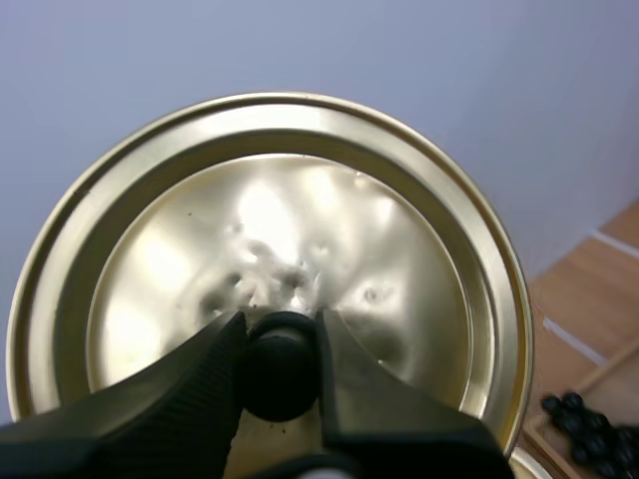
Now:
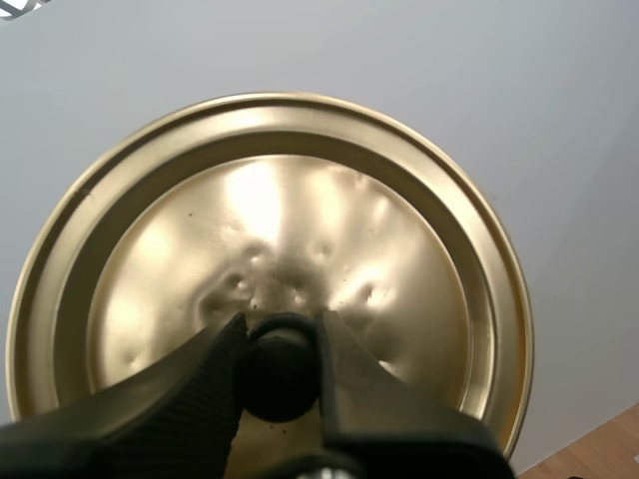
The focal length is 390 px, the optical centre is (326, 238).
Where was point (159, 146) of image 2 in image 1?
moved
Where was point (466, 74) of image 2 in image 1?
out of view
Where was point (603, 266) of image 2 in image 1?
[529, 117]
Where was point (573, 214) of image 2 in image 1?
[503, 40]
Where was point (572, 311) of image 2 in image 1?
[493, 174]
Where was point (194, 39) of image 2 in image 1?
out of view
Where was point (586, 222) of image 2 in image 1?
[516, 53]
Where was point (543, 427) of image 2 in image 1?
hidden
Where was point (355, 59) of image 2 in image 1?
out of view
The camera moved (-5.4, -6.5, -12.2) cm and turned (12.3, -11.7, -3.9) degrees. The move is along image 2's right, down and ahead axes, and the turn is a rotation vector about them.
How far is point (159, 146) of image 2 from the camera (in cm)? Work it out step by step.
Same point in image 1: it moved, so can't triangulate
Estimated depth: about 16.1 cm
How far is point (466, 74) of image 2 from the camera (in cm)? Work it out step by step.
Same point in image 1: out of view, so can't triangulate
Estimated depth: about 38.9 cm
